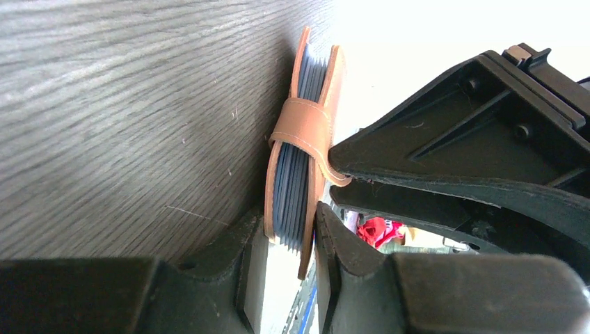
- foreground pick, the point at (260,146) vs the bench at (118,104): bench at (118,104)
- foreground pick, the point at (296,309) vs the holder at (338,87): holder at (338,87)
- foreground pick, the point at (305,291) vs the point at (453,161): point at (453,161)
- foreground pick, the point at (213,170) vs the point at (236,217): point at (213,170)
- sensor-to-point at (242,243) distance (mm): 89
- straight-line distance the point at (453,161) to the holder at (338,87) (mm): 62
